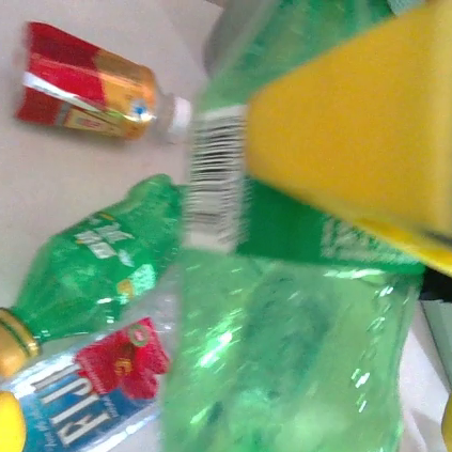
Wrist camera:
Suppose the picture is spun 180°: on which side of the green bottle at (102, 262) does the yellow cap at (0, 339) land, left or right?
right

If the yellow cap at (0, 339) were turned to face the green bottle at (102, 262), would it be facing to the right or left in the photo?
right

